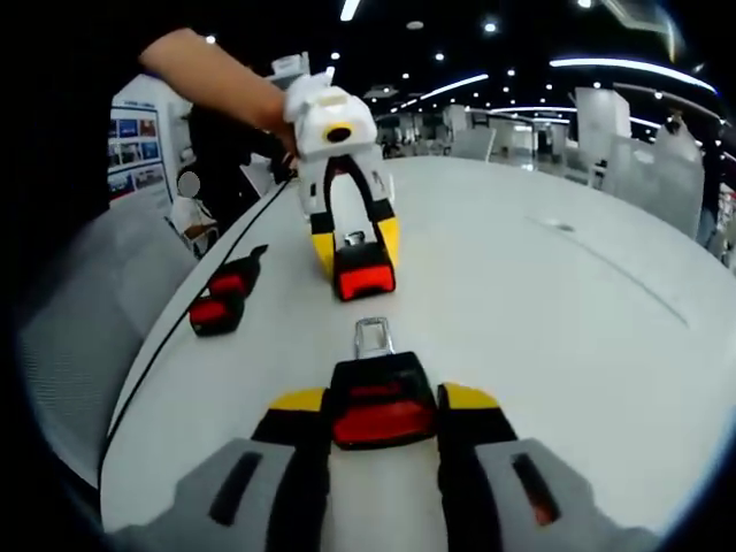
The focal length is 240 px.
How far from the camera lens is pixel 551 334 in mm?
142

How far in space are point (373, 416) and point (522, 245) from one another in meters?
0.268

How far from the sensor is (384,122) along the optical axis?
5.295 metres

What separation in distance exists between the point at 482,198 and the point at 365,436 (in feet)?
1.615

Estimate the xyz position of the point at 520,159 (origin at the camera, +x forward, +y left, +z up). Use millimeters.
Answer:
(4352, -3308, 2822)

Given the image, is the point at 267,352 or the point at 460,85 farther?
the point at 460,85

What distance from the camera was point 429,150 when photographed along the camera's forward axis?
497.3 cm

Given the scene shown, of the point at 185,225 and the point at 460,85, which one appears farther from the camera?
the point at 460,85

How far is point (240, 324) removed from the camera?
198 millimetres

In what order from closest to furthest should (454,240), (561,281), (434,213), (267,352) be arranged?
1. (267,352)
2. (561,281)
3. (454,240)
4. (434,213)

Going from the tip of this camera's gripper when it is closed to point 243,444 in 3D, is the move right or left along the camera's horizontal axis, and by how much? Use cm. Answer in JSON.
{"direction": "left", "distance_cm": 4.5}

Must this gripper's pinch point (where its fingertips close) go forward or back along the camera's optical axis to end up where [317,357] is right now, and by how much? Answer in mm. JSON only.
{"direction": "forward", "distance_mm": 34}

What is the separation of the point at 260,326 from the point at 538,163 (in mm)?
6092

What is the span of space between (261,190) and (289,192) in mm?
344

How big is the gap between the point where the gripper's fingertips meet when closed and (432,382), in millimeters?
30

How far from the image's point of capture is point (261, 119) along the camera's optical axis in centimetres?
21.8

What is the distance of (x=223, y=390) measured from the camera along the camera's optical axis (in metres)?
0.135

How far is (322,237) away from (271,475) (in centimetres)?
20.1

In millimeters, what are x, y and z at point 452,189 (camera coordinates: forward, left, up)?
(546, -187, 228)

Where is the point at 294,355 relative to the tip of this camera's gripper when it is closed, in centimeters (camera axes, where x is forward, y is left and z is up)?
(3.6, 6.2, 0.9)

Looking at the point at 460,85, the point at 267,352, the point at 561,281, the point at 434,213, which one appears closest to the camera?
the point at 267,352

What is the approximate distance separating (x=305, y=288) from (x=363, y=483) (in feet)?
0.618

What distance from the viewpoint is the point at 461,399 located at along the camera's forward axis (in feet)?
0.289

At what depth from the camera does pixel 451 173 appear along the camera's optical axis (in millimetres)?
771

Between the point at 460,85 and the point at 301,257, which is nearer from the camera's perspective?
the point at 301,257

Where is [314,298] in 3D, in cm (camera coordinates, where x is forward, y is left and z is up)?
(22.0, 5.7, -1.5)

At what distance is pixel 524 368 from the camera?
0.125 m
